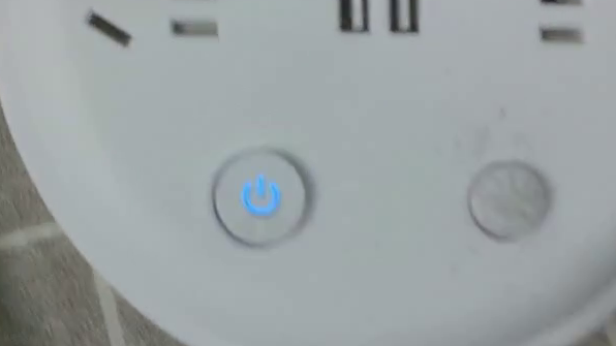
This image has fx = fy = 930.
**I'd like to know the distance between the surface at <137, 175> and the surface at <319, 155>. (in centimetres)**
~3.0 cm

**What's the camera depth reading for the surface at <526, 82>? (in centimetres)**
~16.1 cm

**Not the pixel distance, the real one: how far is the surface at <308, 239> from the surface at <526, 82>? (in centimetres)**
~4.6 cm

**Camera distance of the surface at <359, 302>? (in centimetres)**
~15.5 cm

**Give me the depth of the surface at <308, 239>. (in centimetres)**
~15.4 cm

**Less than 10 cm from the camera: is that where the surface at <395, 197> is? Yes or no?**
no

